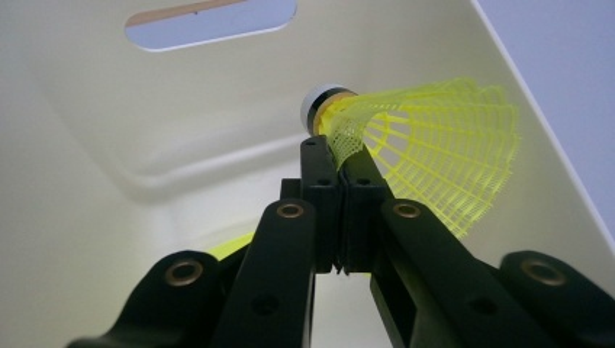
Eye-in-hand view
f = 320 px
**Question:** What is the depth separation between point (544,195) and point (559,29), the farther of the two, in centimeters?
**Answer:** Around 5.5cm.

**Question:** how far is it point (544,195) to point (129,80)
I need it in centimeters.
**Answer:** Around 31.2cm.

**Question:** What's the camera depth reading for point (157,65), in centimeters?
**Answer:** Around 17.0cm.

**Question:** How far from the camera would you say point (134,225) is, in centimeters?
**Answer:** Around 21.5cm.

**Question:** Would you say point (129,80) lies more than 30cm from where the camera is? True or false?
**Answer:** False.

**Question:** Between point (385,70) and point (347,295), what's closest to the camera?
**Answer:** Point (385,70).

**Question:** Please give distance of point (134,225) from point (385,70). I need it in centimeters.
**Answer:** Around 19.3cm.

